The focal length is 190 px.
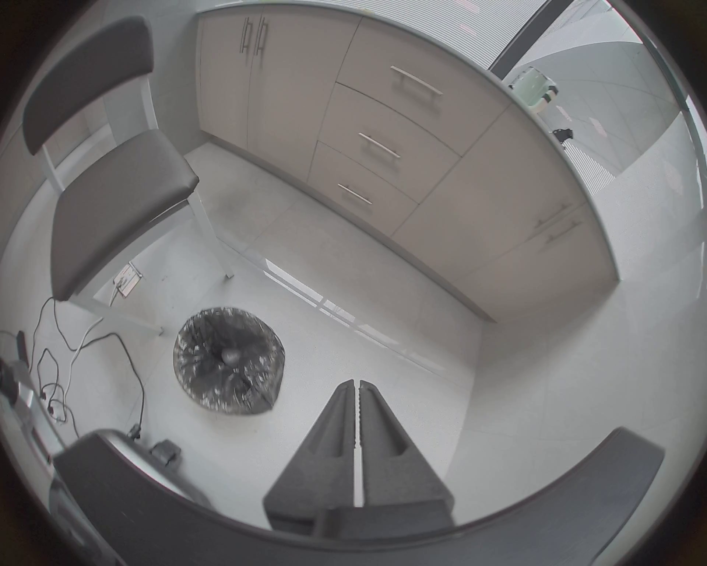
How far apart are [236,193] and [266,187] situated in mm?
144

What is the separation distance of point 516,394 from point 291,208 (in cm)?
137.1

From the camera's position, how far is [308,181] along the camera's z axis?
34.96 inches

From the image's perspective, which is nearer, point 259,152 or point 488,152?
point 488,152

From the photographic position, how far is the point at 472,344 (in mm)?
1045

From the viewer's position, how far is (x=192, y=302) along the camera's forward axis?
0.573 m

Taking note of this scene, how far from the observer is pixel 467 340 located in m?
1.042

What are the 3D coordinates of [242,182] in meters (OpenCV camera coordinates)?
(-0.523, -0.475, 0.751)

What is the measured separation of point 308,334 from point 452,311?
81.8 cm

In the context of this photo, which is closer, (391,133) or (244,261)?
(391,133)

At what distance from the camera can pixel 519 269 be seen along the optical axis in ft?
2.163

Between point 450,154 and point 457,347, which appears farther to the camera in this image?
point 457,347

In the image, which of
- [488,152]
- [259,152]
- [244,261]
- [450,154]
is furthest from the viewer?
[259,152]

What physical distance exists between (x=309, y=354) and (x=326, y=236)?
0.510 metres

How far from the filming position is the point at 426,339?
924 millimetres

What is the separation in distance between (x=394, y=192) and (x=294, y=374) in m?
0.827

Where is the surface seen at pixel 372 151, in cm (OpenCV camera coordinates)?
(7.0, -50.4, 63.5)

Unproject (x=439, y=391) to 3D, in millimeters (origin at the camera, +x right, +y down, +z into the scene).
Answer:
(459, 575, 883)

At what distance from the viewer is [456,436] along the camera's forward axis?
78.8cm

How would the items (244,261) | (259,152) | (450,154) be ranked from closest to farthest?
(450,154) → (244,261) → (259,152)

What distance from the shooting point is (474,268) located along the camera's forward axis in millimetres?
811

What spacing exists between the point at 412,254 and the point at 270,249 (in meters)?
0.719

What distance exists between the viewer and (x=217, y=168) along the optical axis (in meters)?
0.714
